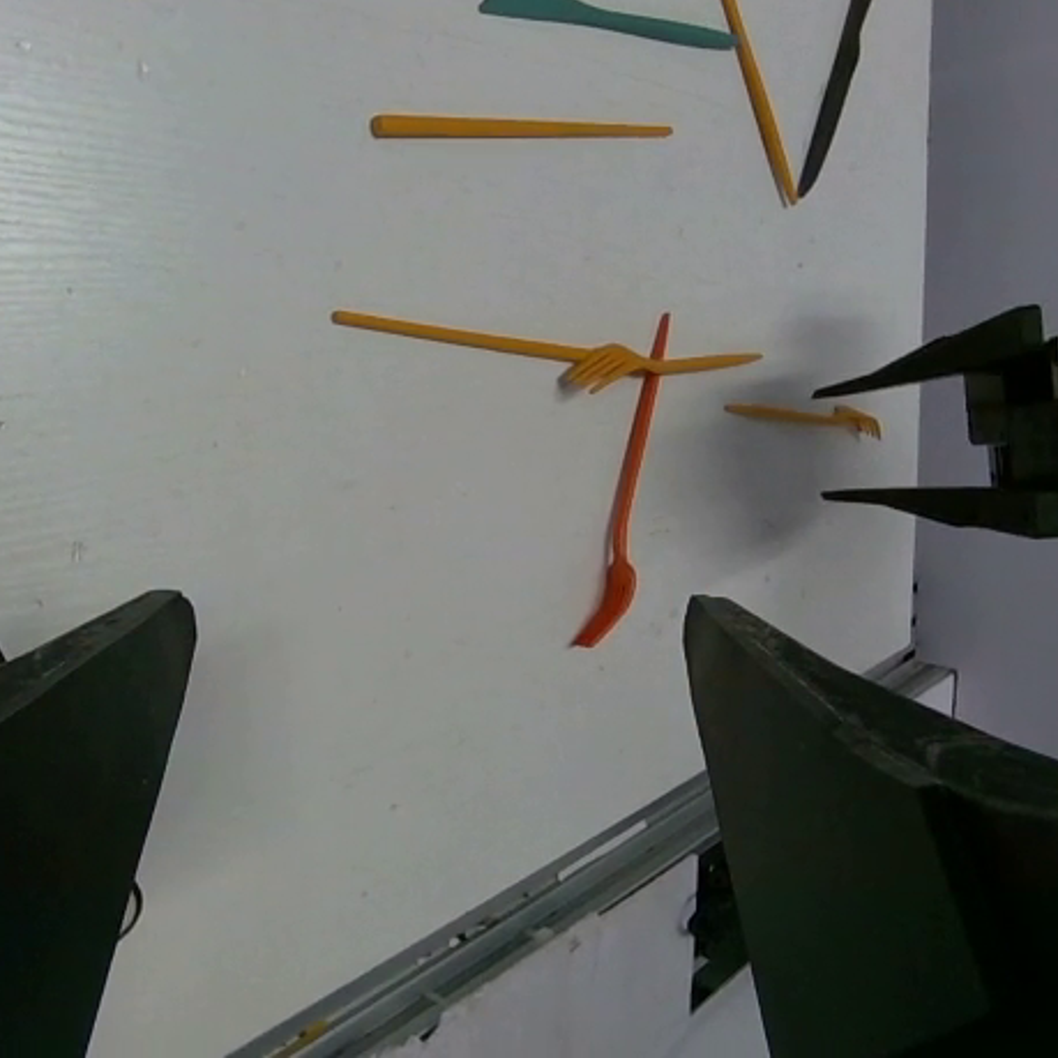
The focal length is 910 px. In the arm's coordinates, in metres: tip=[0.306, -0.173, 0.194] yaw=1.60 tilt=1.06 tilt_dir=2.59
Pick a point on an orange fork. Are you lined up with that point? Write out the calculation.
Orange fork: pixel (618, 586)
Spot straight below the gripper: (48, 537)
Offset right in the picture ≈ 0.273 m
Offset up in the picture ≈ -0.043 m
Picture right, in the arm's axes = (cos(yaw), sin(yaw)) = (cos(1.60), sin(1.60)) = (-0.029, 1.000)
Picture up, in the arm's axes = (-sin(yaw), cos(yaw)) = (-1.000, -0.029)
Move = offset right · picture right + offset up · picture up = 0.273 · (-0.029, 1.000) + (-0.043) · (-1.000, -0.029) = (0.035, 0.274) m
Goal = tip + move = (0.306, -0.173) + (0.035, 0.274) = (0.341, 0.101) m
Distance to move = √(0.035² + 0.274²) = 0.276 m
Lined up (within 0.02 m)? 0.276 ≥ 0.02, so no
